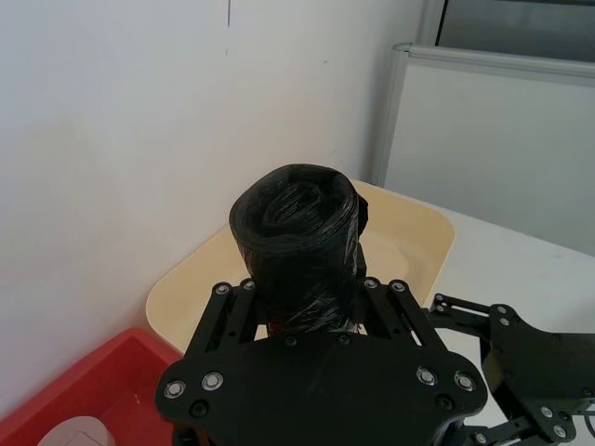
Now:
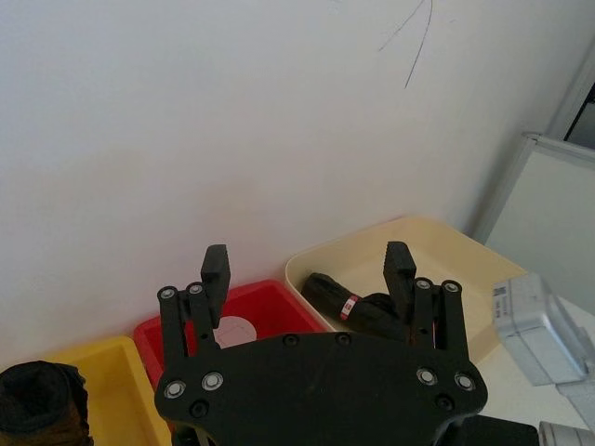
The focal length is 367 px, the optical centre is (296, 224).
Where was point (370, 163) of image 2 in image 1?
[221, 131]
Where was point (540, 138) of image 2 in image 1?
[412, 49]
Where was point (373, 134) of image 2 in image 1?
[210, 94]
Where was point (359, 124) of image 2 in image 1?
[182, 87]
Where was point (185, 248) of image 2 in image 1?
out of view
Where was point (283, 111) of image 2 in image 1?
[27, 100]
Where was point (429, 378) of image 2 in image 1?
on the gripper
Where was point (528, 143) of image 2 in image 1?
[401, 57]
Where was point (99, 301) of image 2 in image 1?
out of view
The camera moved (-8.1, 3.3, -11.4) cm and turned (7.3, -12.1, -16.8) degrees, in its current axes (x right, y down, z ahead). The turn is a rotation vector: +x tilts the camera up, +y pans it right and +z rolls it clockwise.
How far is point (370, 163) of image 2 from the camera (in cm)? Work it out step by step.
Same point in image 1: (221, 131)
Lens distortion: small
Without the rotation = (221, 131) rotated by (-7.3, 12.1, 16.8) degrees = (322, 174)
Disparity in x = 322 - 370 = -48 px
Pixels from centre = 322 - 296 = 26 px
Depth = (focal length * move right - pixels from centre * move ahead) / disparity = (367 * (-8.1) - 26 * (-11.4)) / (-48) = (-2972.7 - (-296.4)) / (-48) = -2676.3 / (-48) = 55.8 cm
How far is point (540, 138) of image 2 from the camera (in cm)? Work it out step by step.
Same point in image 1: (412, 49)
Lens distortion: small
Without the rotation = (412, 49) rotated by (-7.3, 12.1, 16.8) degrees = (539, 142)
Disparity in y = 142 - 138 = 4 px, too small to triangulate
Depth ≈ 76.0 cm
